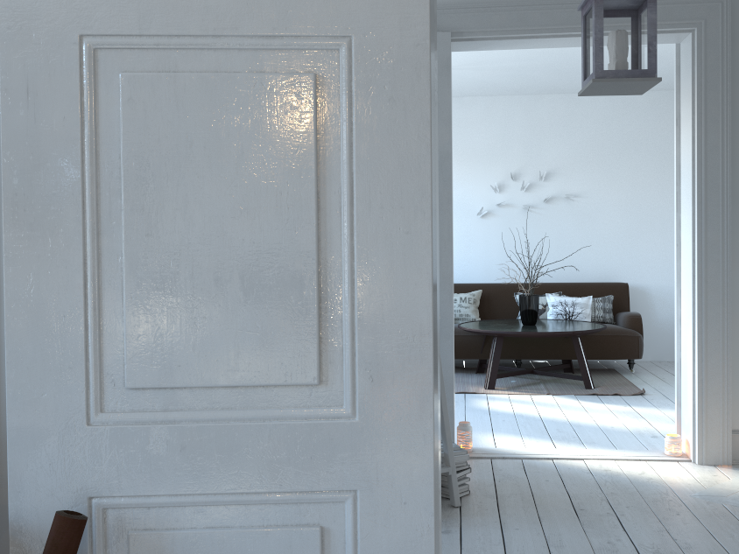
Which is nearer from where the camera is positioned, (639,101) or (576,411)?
(576,411)

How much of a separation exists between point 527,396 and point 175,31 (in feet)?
17.8

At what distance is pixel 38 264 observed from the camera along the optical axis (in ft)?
3.96

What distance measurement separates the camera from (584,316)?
24.7ft

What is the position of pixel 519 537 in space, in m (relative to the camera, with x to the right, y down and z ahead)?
(0.60, 1.05, 3.12)

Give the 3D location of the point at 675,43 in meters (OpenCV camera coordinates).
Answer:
(1.72, -1.31, 4.33)

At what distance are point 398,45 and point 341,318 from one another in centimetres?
44

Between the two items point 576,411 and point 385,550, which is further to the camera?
point 576,411

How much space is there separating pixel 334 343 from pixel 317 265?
0.42ft

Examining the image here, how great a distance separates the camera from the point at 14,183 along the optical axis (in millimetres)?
1203

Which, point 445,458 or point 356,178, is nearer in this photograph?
point 356,178

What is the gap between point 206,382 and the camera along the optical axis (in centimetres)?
122

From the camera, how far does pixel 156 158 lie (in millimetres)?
1210

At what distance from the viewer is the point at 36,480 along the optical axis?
1.22m

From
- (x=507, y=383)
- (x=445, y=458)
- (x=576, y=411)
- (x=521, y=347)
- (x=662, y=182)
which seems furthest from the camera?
(x=662, y=182)

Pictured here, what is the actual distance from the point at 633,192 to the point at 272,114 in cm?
743

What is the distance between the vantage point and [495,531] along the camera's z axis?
10.5 ft

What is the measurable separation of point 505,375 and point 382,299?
5.61 metres

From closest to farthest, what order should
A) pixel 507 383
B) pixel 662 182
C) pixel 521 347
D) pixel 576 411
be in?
pixel 576 411, pixel 507 383, pixel 521 347, pixel 662 182

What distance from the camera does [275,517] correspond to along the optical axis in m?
1.24

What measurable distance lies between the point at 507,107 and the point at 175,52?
730 cm

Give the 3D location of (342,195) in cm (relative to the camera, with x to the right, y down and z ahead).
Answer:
(-4, -13, 123)

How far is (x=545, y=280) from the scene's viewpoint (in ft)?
26.8
